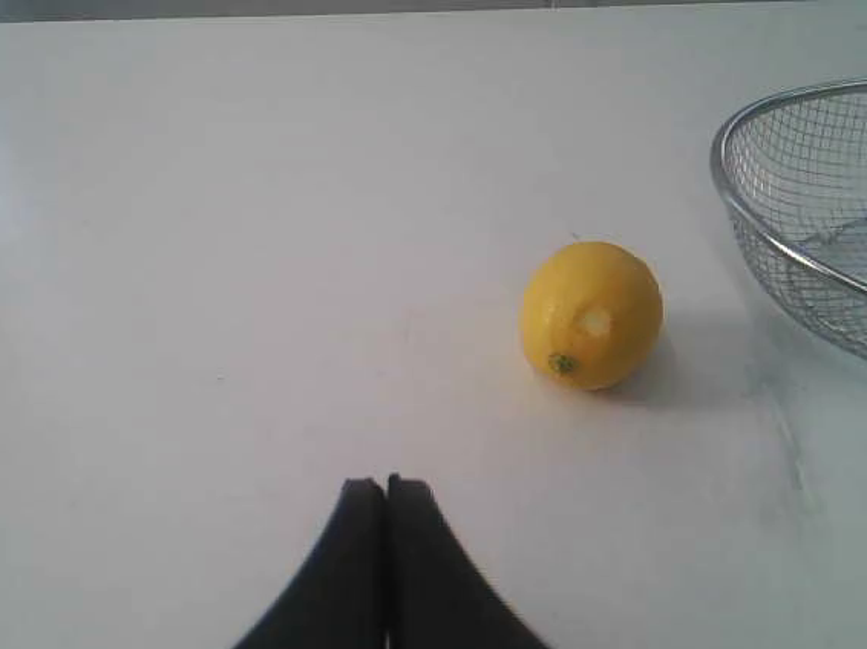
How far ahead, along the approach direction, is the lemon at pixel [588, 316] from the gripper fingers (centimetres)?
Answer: approximately 16.9 centimetres
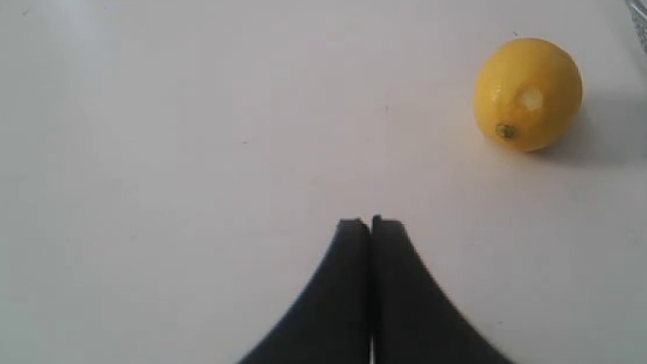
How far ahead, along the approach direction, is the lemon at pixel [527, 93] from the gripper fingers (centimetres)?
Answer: approximately 16.9 centimetres
